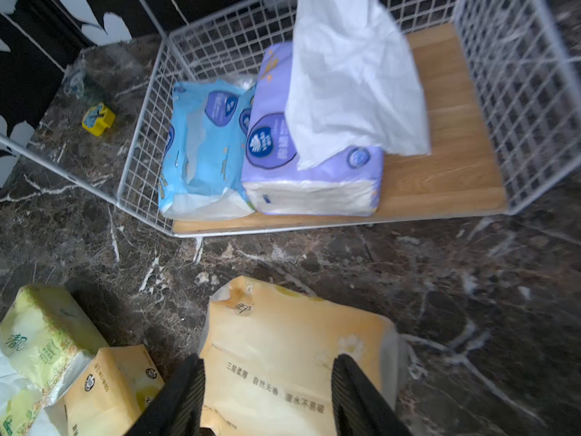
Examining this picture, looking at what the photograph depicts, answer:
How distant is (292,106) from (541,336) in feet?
0.69

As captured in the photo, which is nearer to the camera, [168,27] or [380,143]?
[380,143]

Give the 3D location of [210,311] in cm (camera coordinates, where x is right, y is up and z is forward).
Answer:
(-6.1, -6.5, 17.6)

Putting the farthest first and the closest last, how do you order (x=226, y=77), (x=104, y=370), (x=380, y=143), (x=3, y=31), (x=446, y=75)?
1. (x=3, y=31)
2. (x=226, y=77)
3. (x=446, y=75)
4. (x=104, y=370)
5. (x=380, y=143)

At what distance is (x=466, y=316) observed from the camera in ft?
0.60

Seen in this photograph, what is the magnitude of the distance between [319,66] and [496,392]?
0.731 ft

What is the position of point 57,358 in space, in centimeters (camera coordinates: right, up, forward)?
(-20.4, -11.4, 18.8)

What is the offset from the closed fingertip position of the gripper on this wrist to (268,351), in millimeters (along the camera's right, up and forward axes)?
(-4, -25, 57)

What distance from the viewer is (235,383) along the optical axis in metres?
0.15

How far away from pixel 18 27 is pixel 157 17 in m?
0.28

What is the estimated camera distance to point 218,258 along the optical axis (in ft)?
0.80

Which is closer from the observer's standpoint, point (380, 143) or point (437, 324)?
point (380, 143)

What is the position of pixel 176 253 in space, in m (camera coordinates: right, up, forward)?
(-0.128, -0.037, 0.258)

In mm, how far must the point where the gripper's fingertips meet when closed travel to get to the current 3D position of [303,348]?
61

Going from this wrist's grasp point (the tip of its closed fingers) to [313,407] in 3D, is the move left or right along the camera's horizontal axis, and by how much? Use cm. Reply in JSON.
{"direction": "right", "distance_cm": 2.2}

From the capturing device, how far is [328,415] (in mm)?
133

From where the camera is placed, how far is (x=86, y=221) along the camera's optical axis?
312mm

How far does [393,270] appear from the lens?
0.670 ft

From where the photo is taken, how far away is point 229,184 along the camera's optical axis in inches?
7.36

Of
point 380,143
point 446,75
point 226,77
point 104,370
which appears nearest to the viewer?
point 380,143

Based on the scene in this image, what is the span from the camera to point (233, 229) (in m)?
0.24

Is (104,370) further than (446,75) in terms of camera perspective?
No

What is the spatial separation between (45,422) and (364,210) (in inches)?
11.07

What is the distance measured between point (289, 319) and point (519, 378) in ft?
0.48

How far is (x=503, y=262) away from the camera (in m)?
0.19

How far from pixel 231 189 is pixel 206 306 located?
11.5 centimetres

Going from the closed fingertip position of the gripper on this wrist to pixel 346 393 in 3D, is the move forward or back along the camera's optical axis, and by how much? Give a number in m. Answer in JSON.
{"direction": "back", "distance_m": 0.018}
